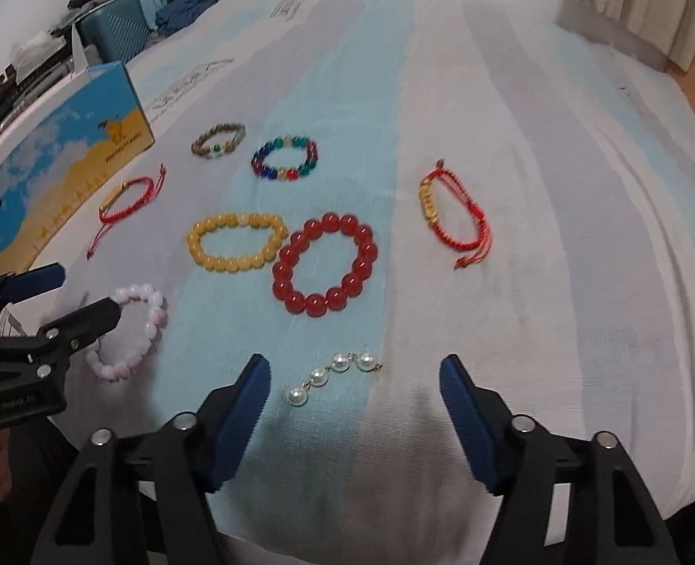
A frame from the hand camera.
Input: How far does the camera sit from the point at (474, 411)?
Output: 0.08 metres.
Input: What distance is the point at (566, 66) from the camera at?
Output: 0.49 metres.
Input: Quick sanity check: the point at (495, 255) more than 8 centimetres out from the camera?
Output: Yes.
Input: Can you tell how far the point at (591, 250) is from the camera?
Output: 0.21 metres.
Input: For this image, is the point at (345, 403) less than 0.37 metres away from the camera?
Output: Yes.
